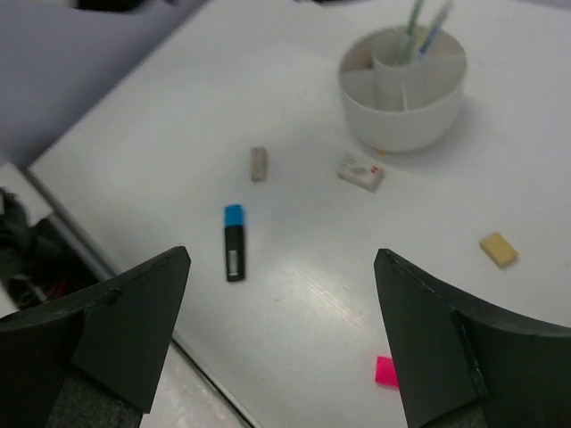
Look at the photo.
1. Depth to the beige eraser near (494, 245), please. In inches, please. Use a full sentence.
The beige eraser near (494, 245) lies at roughly 14.8 inches from the camera.
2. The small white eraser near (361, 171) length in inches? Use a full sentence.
Tip to tip, the small white eraser near (361, 171) measures about 2.2 inches.
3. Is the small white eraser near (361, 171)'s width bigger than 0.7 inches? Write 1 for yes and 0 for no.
1
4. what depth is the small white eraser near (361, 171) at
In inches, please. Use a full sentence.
The depth at the small white eraser near (361, 171) is 17.7 inches.
